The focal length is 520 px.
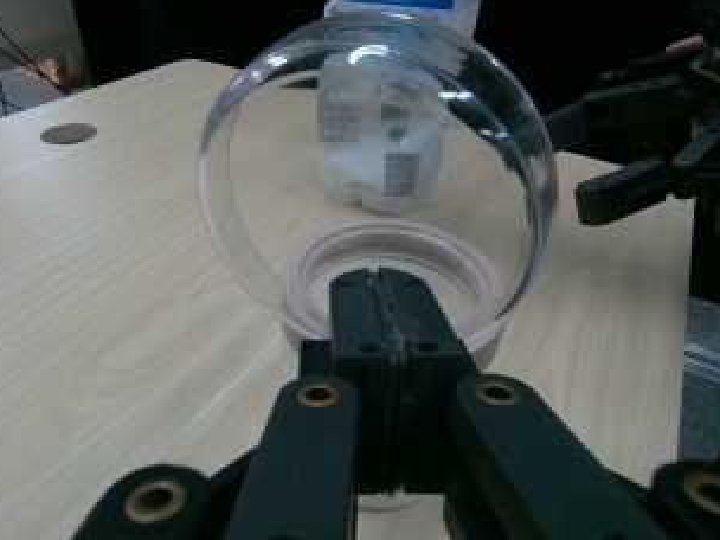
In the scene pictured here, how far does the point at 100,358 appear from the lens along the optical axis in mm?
256

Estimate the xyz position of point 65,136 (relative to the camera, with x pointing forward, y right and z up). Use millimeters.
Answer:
(450, -267, 121)

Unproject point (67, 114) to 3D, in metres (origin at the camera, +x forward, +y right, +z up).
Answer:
(0.487, -0.286, 0.152)

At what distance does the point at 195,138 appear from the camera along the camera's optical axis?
0.47 metres

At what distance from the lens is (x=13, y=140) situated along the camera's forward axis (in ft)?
1.43

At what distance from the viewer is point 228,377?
0.839ft

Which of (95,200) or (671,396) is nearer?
(671,396)

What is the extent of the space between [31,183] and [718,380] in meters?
1.38

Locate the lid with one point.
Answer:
[534,226]

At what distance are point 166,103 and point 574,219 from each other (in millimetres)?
412

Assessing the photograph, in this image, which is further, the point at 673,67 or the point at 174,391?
the point at 673,67

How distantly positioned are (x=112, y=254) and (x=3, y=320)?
75mm

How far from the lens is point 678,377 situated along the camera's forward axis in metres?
0.29

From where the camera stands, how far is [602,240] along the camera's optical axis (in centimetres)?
39.0

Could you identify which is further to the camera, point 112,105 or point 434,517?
point 112,105

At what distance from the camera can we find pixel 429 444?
0.265ft

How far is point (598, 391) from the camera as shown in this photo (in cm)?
27.2

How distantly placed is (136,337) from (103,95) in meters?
0.38
